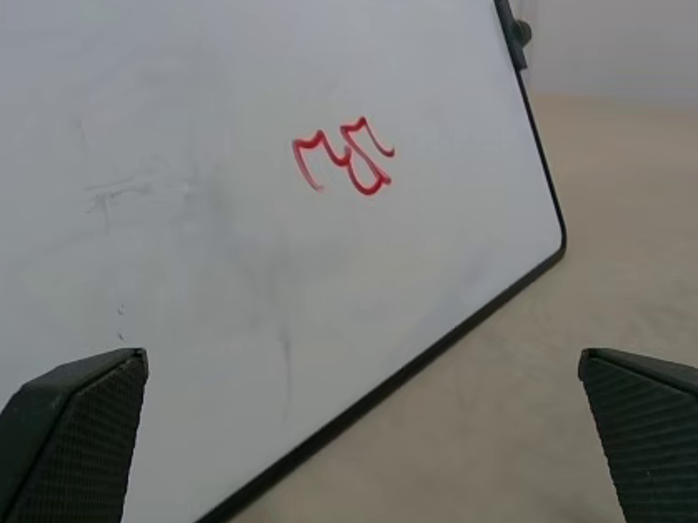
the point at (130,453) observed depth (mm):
94
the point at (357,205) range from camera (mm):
207
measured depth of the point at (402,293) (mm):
214
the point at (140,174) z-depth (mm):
152
